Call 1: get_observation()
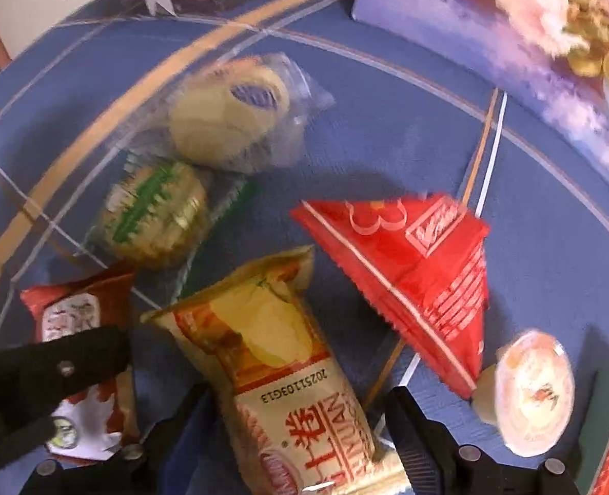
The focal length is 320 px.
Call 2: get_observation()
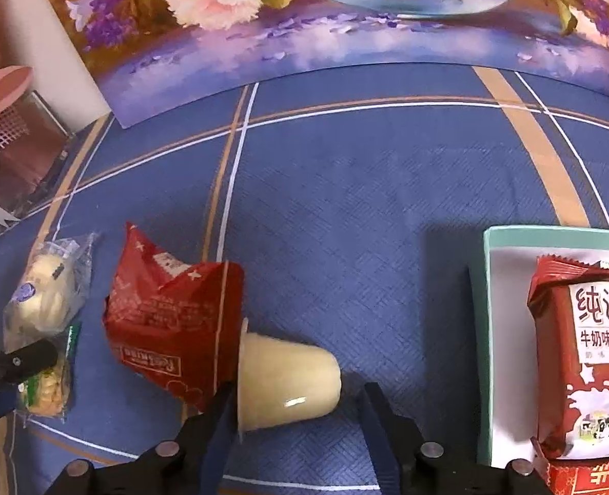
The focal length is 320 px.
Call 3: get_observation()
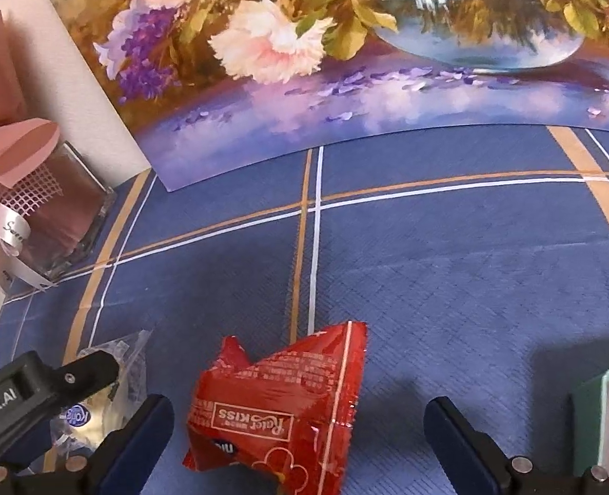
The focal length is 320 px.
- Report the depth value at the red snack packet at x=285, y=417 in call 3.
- 91 mm.
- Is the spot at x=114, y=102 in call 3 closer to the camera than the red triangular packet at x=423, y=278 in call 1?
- No.
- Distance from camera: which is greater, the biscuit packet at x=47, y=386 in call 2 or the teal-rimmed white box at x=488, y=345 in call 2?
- The biscuit packet.
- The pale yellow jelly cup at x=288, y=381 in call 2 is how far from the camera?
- 103 mm.
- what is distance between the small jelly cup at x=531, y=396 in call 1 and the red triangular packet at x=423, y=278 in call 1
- 65 mm.
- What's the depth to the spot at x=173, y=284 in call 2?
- 115 mm.
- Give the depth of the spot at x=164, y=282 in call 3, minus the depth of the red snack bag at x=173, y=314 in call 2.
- 109 mm.
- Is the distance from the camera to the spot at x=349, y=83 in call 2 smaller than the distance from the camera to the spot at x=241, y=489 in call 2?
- No.
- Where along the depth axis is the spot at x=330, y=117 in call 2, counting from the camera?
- 209 mm.
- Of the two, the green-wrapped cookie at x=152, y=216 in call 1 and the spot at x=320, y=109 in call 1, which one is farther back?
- The spot at x=320, y=109 in call 1.
